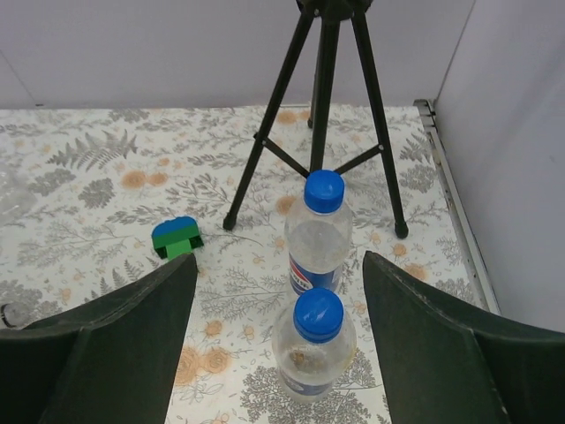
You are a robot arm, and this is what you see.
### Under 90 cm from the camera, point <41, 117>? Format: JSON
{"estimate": true}

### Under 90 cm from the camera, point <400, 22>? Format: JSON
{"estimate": true}

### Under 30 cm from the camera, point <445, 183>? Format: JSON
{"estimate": false}

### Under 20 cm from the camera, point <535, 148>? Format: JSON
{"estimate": false}

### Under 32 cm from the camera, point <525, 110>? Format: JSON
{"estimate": false}

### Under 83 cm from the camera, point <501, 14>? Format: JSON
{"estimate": true}

